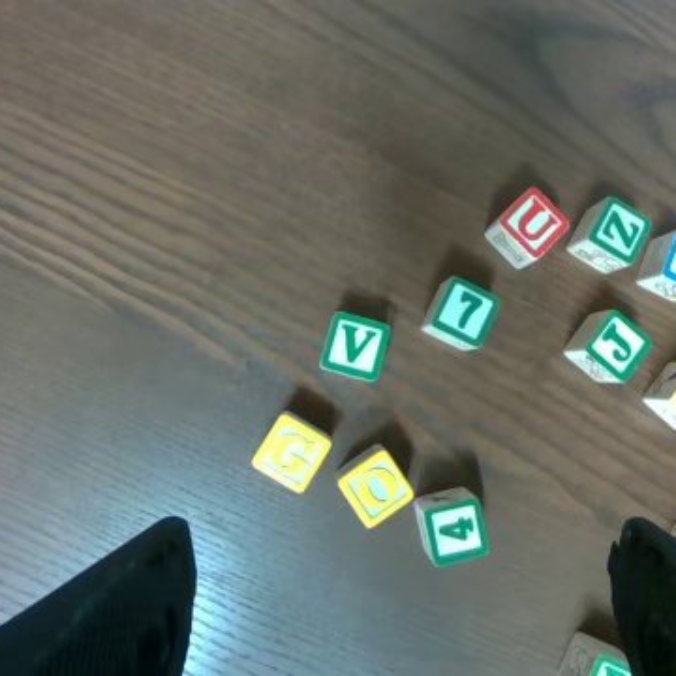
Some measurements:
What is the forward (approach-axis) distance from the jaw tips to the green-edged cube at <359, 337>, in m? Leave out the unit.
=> 0.211
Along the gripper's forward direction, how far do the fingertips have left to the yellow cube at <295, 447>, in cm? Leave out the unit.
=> 17.9
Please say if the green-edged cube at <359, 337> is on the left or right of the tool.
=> left
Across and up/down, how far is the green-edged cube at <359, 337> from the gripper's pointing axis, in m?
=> left 0.020, then down 0.065
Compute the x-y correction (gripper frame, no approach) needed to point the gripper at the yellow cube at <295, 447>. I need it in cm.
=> left 5.1, then down 11.1
